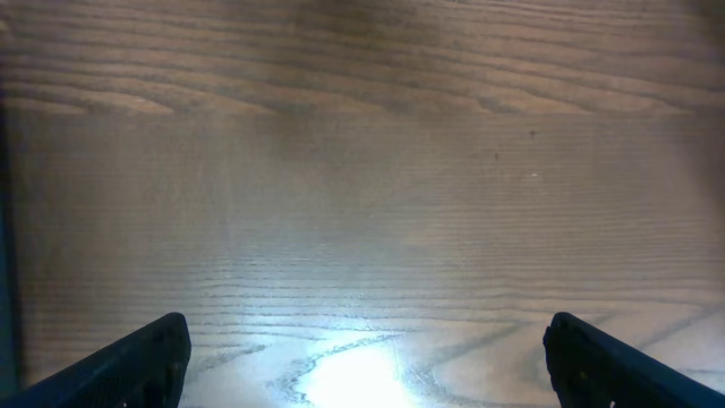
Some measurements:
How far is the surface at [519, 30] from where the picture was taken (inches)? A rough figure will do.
12 inches.

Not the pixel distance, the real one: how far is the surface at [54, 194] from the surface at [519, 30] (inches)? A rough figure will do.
15 inches.

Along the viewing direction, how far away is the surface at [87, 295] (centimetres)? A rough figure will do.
27 centimetres.

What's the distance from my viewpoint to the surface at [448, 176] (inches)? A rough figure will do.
12 inches.

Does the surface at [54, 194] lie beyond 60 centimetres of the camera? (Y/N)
N.

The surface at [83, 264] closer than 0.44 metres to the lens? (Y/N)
Y.

